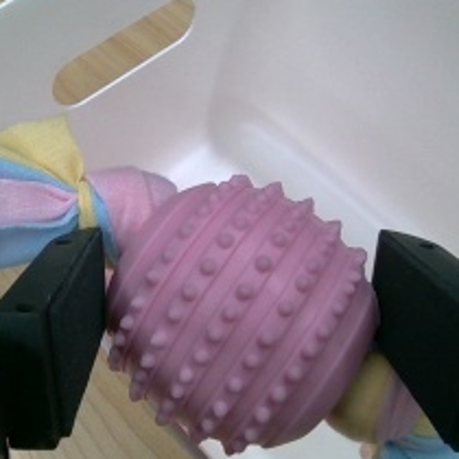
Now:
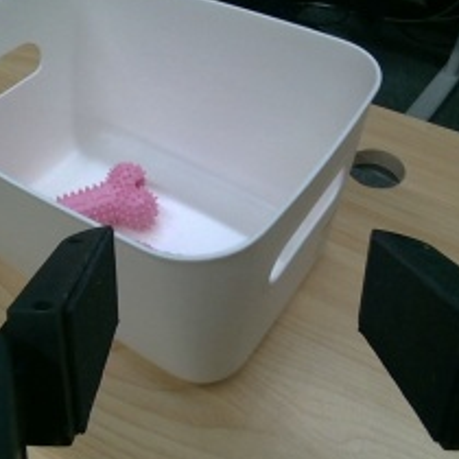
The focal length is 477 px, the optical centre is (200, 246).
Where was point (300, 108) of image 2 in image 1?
out of view
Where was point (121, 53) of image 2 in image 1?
[312, 29]
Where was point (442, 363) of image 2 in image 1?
on the gripper
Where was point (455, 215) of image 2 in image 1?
out of view
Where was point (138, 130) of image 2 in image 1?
[298, 132]
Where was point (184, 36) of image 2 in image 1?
[442, 41]
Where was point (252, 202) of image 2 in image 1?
hidden
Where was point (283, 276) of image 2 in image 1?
out of view
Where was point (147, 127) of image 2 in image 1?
[312, 134]
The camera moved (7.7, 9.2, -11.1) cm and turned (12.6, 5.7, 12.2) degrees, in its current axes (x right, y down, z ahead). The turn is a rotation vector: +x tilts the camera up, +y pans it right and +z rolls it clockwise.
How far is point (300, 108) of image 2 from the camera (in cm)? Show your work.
Same point in image 1: out of view, so can't triangulate
Depth by eye ~ 31.0 cm
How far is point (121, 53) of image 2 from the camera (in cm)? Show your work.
Same point in image 1: (312, 29)
Lens distortion: small
With the camera's turn undone = (312, 29) rotated by (-12.6, -5.7, -12.2) degrees = (223, 135)
Parallax in x = 223 - 121 = 102 px
Pixels from centre = 223 - 200 = 23 px
Depth = (focal length * move right - pixels from centre * move ahead) / parallax = (477 * 7.7 - 23 * (-11.1)) / 102 = (3672.9 - (-255.3)) / 102 = 3928.2 / 102 = 38.5 cm
